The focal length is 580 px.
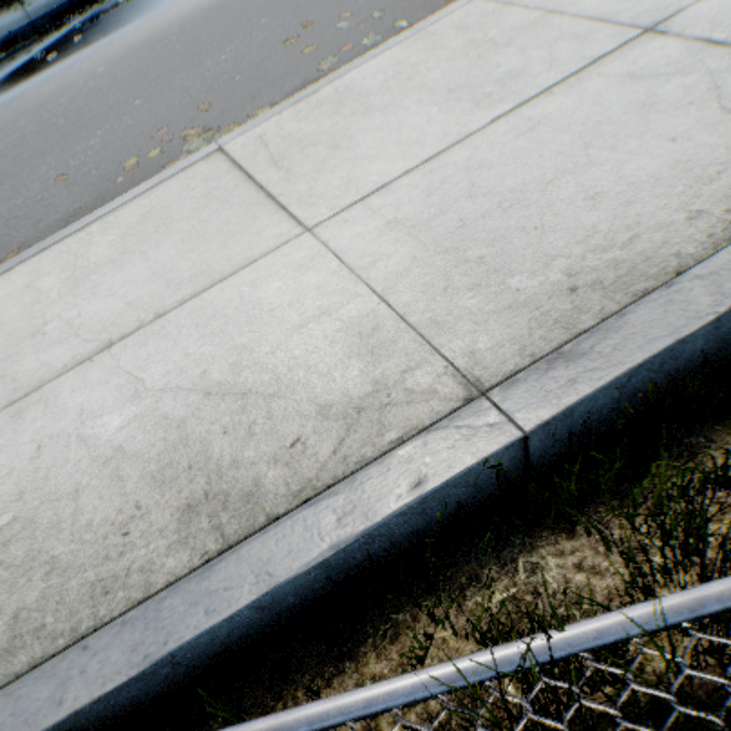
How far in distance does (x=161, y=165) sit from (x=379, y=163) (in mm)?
2103

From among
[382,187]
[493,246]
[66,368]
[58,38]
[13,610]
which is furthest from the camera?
[58,38]

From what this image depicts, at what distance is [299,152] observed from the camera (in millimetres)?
3317

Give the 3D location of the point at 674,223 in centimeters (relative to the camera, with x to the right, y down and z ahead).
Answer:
(102, -45, 211)

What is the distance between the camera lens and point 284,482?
1.76 m

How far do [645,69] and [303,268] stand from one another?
68.6 inches

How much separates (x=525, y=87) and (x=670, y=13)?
2.49 feet

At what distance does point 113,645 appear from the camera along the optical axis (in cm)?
151

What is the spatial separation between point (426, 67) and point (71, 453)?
2.86 metres

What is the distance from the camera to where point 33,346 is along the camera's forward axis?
274 centimetres

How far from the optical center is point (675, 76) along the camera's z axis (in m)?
2.74

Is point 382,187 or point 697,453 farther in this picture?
point 382,187

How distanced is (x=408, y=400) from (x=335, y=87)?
8.61 ft

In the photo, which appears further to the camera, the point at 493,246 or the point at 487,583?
the point at 493,246

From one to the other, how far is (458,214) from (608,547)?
147 cm

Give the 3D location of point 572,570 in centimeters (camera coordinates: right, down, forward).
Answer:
(56, 56, 156)

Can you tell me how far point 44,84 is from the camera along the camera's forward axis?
23.3 feet

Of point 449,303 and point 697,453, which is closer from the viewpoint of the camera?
point 697,453

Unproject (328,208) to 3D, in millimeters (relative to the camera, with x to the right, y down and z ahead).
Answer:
(-186, -708, 2823)

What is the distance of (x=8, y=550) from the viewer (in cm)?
186

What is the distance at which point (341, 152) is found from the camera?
3.17 metres

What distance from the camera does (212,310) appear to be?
2521 millimetres

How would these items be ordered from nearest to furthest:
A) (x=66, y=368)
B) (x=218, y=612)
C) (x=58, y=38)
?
(x=218, y=612) → (x=66, y=368) → (x=58, y=38)
